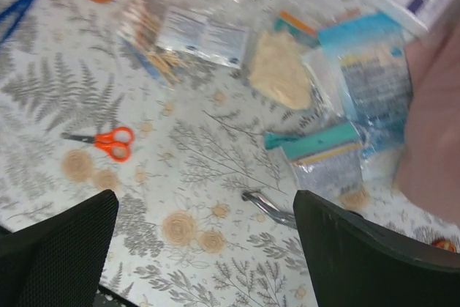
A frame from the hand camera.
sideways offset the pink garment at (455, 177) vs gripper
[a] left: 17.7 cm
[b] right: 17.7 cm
b
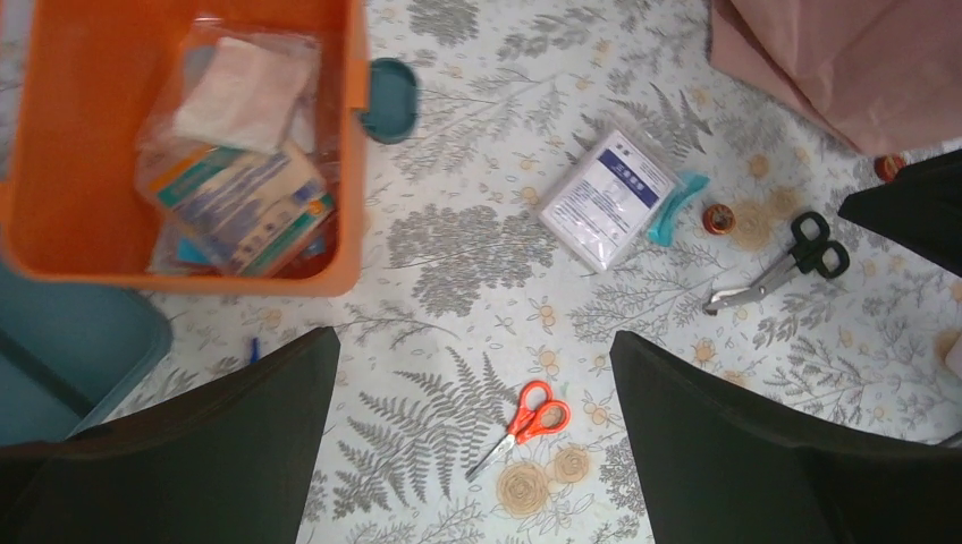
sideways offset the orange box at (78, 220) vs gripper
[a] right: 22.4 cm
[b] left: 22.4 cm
b
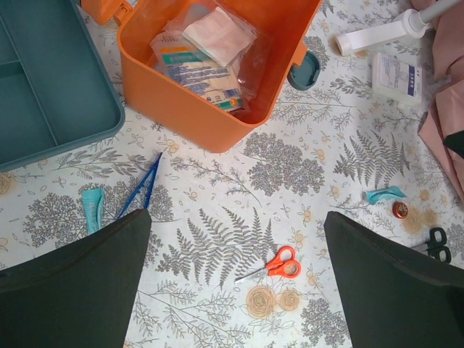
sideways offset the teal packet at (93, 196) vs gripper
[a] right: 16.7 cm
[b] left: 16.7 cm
b
